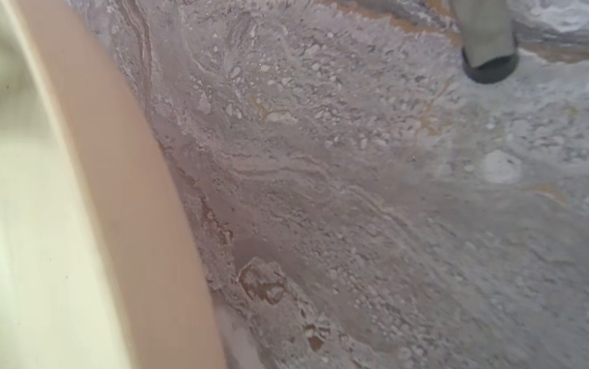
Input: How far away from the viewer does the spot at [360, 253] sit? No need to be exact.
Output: 17 cm or so.
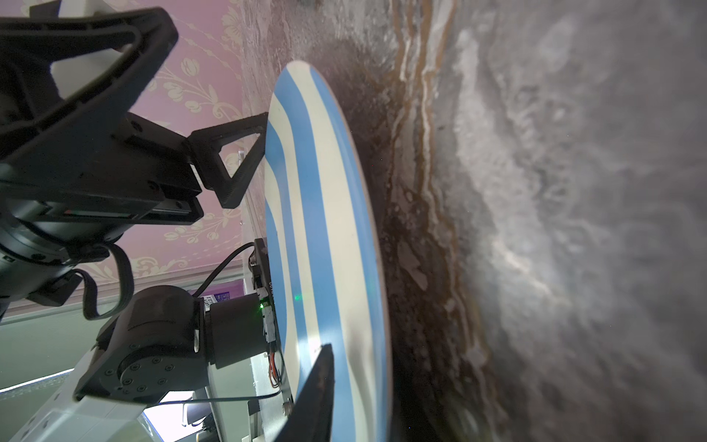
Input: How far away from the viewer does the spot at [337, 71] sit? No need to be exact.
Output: 11 cm or so.
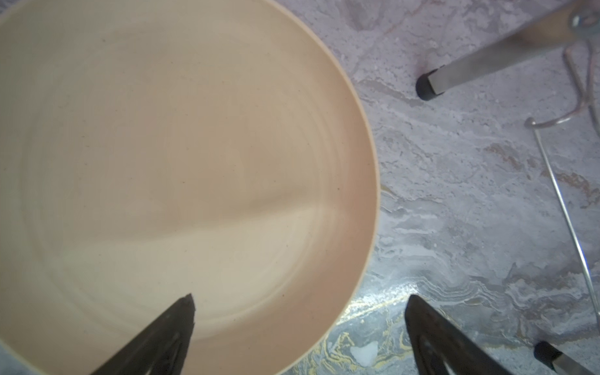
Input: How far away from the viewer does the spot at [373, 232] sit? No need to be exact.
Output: 12 cm or so.
